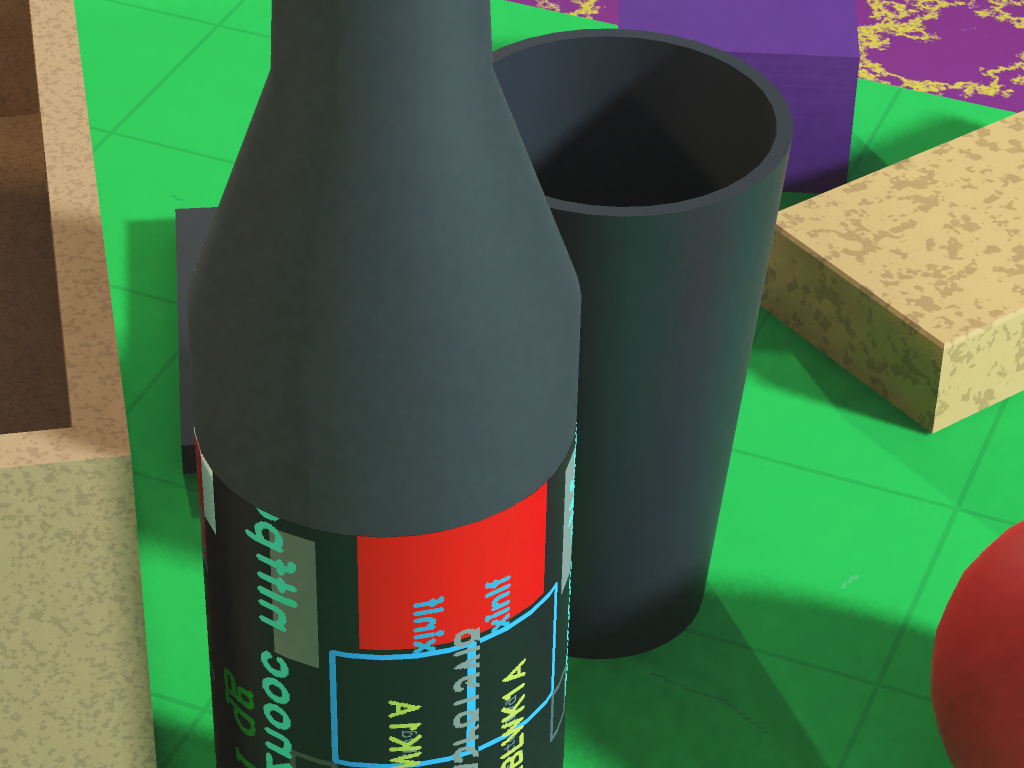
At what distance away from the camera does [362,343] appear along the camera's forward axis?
0.401 meters

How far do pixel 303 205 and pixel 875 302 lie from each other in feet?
0.832

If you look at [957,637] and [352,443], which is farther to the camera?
[957,637]

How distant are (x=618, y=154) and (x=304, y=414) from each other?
0.533 ft

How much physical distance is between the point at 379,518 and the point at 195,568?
178 millimetres

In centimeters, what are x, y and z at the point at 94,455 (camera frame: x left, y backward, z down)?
(6.3, -42.5, 1.1)

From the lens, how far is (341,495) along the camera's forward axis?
41.4 cm

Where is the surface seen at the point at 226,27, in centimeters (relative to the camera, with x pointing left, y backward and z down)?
(7.8, -76.5, -9.7)

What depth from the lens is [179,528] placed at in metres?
0.597

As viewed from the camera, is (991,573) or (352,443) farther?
(991,573)

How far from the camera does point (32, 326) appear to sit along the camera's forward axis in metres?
0.649

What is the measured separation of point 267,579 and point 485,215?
2.75 inches

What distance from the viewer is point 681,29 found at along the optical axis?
690mm

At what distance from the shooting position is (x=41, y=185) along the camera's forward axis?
2.283 feet

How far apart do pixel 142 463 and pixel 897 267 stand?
0.573 ft

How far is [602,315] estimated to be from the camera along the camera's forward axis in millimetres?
506

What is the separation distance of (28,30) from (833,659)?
0.274 m

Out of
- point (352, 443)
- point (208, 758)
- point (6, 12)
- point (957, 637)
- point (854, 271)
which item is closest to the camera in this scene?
point (352, 443)

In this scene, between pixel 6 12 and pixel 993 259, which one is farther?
pixel 6 12

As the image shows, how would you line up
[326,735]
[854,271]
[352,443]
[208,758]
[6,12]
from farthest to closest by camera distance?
[6,12], [854,271], [208,758], [326,735], [352,443]

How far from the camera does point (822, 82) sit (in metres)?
0.685

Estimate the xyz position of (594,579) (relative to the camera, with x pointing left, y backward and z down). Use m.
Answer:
(-0.016, -0.551, 0.038)

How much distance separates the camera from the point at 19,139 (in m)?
0.712
